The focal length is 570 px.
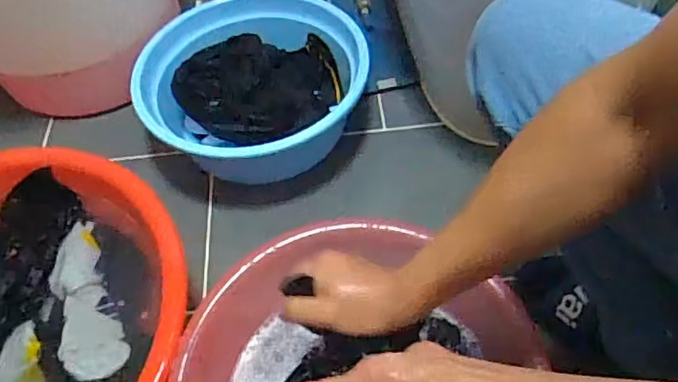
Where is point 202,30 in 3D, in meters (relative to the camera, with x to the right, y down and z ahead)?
(-0.246, -0.289, 1.032)

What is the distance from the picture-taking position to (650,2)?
724mm

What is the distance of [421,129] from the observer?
1.00 meters

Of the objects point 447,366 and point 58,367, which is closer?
point 447,366

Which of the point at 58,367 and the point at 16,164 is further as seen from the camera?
the point at 16,164

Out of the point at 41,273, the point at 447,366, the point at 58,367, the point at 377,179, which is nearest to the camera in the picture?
the point at 447,366

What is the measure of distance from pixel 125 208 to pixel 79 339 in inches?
6.99

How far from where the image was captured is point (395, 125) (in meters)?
1.05

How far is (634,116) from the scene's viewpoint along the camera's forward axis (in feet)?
1.24

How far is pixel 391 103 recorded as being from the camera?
105.7cm

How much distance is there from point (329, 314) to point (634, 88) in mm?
296

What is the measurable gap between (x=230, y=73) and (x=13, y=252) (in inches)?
16.49

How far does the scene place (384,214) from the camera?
946 millimetres

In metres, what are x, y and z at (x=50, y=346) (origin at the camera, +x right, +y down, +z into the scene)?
(-0.352, 0.190, 0.706)

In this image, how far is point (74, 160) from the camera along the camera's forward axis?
79.4cm

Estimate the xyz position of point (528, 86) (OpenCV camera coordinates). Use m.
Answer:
(0.175, -0.096, 0.528)

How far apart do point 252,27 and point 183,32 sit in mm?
123

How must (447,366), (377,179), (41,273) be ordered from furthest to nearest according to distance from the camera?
(377,179) > (41,273) > (447,366)

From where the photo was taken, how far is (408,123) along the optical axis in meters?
1.05

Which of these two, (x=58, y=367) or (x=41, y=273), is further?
(x=41, y=273)

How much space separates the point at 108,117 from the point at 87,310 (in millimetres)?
496

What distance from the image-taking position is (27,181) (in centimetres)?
81.6
